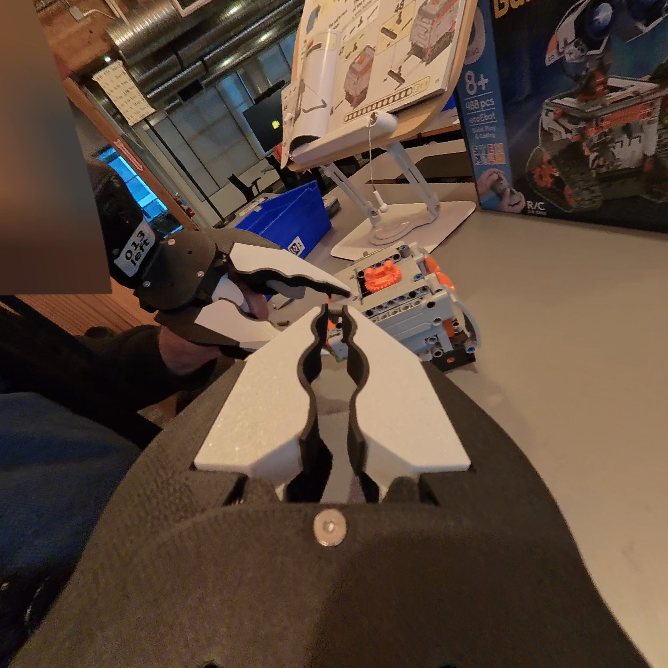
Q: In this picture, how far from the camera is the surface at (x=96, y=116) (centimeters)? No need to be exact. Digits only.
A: 369
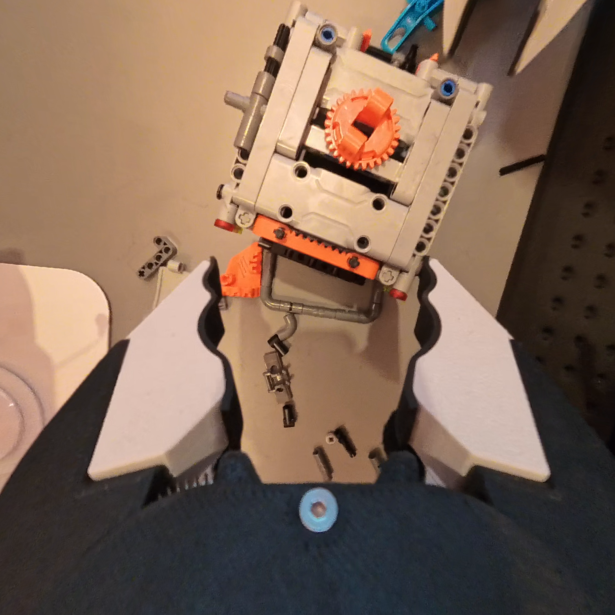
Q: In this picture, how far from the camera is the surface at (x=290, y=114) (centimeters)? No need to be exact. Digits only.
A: 12
